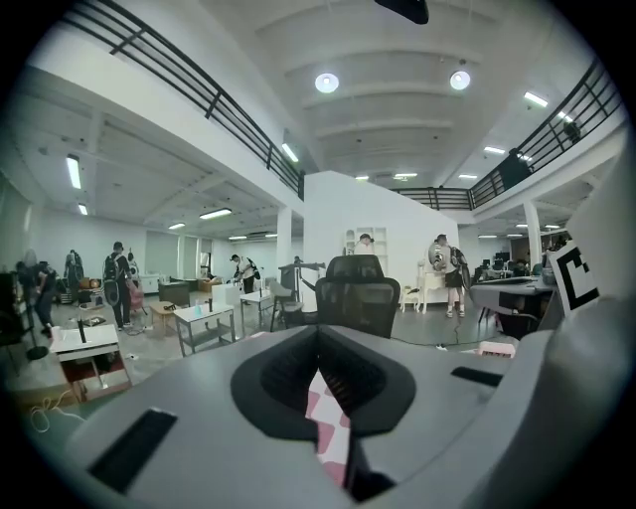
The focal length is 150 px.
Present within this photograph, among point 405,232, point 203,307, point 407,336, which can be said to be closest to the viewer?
point 203,307

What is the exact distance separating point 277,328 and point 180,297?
349.8cm

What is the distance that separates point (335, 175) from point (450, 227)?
3.42 metres

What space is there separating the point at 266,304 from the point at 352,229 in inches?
102.84

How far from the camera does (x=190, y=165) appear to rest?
1.83m

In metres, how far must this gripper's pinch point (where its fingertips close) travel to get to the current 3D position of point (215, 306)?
2.43

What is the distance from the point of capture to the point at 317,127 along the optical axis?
5.09 meters

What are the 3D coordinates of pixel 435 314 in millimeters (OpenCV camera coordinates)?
(2525, 1348, 2561)

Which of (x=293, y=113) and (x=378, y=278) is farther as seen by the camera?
(x=293, y=113)

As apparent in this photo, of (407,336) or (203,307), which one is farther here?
(407,336)

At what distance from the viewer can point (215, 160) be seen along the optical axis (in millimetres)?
1580

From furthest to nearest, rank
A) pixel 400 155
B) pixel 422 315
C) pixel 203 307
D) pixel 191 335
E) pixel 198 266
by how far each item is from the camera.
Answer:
pixel 400 155, pixel 198 266, pixel 422 315, pixel 203 307, pixel 191 335

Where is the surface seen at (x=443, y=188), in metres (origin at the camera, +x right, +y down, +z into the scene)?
(4.863, -2.407, 4.500)

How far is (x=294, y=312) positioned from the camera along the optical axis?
2.61 meters

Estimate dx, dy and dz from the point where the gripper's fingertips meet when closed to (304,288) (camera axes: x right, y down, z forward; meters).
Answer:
(-0.222, 0.619, 2.520)

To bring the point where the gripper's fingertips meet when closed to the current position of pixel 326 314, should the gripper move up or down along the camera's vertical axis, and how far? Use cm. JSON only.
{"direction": "down", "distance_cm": 35.5}

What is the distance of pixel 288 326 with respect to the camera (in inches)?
101.35

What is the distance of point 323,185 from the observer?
4100mm

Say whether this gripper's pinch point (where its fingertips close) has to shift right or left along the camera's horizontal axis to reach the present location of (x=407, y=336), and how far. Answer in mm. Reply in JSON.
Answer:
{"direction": "right", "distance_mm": 1414}

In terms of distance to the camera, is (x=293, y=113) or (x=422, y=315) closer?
(x=422, y=315)

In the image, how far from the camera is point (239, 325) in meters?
2.65

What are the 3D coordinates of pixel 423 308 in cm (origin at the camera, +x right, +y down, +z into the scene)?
(228.9, 123.0, 270.2)

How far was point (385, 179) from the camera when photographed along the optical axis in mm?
8055

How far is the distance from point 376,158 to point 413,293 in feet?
22.15

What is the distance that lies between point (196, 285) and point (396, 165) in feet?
38.65

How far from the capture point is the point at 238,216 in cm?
455.3

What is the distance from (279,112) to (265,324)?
526.1 cm
